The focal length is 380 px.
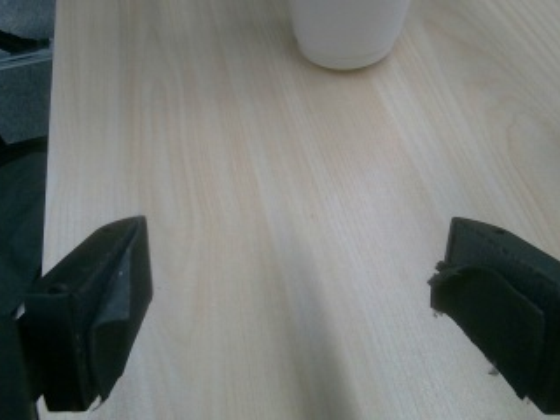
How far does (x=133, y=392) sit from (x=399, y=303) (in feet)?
0.39

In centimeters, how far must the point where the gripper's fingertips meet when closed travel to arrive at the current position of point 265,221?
7.8

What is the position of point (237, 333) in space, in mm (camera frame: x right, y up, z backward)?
(-19, -54, -165)

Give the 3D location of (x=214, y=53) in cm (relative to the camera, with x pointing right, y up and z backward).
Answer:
(-4.2, 10.1, -24.2)

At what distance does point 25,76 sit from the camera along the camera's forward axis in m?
1.05

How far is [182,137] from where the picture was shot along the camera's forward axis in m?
0.21

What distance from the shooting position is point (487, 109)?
221 mm

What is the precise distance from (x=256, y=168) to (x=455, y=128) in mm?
113

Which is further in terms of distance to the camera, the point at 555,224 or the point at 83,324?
the point at 555,224

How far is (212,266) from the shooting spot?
179mm

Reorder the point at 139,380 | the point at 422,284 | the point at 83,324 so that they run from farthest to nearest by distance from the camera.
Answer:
the point at 422,284
the point at 139,380
the point at 83,324

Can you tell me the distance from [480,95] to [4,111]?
118.0 cm

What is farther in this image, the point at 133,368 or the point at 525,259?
the point at 133,368

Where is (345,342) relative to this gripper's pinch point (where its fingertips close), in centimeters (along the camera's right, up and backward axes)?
(2.5, -5.0, -5.2)

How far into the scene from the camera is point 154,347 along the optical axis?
6.39 inches

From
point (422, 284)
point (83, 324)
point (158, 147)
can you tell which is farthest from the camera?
point (158, 147)

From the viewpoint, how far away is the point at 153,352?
0.16 m

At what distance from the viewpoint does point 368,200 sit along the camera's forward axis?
19.5 cm

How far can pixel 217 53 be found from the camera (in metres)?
0.24

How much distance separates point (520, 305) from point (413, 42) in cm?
21.7

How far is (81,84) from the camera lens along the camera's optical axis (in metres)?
0.23

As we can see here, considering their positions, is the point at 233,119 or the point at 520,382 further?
the point at 233,119

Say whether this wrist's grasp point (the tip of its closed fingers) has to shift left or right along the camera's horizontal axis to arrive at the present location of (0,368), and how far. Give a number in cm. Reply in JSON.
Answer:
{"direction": "left", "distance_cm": 4.1}

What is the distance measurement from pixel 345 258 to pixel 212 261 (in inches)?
2.48

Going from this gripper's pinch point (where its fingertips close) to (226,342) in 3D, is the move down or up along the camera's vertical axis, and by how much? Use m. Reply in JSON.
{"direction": "down", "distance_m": 0.051}

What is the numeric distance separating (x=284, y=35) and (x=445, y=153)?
0.13 m

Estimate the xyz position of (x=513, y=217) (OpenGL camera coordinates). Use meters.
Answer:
(0.114, -0.004, -0.191)
